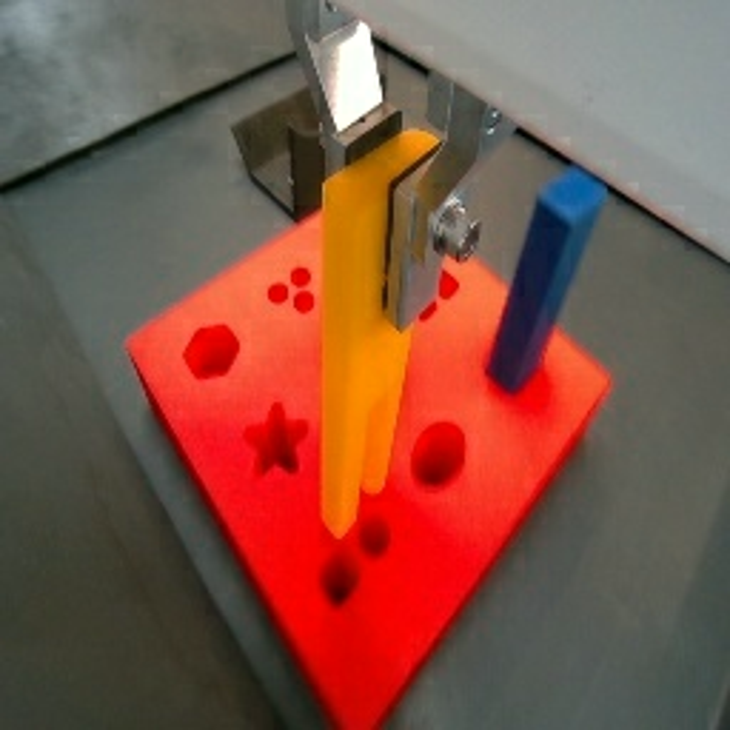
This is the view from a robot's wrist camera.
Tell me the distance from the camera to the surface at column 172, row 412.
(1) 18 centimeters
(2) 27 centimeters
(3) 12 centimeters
(2) 27 centimeters

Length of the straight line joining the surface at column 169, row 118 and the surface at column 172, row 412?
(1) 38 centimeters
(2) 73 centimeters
(1) 38 centimeters

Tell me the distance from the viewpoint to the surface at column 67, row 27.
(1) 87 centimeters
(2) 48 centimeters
(2) 48 centimeters

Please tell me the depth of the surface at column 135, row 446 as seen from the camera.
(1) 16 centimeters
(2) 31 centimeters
(2) 31 centimeters

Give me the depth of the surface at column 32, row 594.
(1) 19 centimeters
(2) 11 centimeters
(1) 19 centimeters

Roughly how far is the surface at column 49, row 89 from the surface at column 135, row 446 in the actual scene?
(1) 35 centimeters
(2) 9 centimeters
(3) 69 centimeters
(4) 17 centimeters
(1) 35 centimeters

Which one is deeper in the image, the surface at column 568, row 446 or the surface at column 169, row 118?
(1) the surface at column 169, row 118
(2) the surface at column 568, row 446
(1) the surface at column 169, row 118

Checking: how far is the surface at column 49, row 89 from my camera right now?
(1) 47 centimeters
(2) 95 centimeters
(1) 47 centimeters

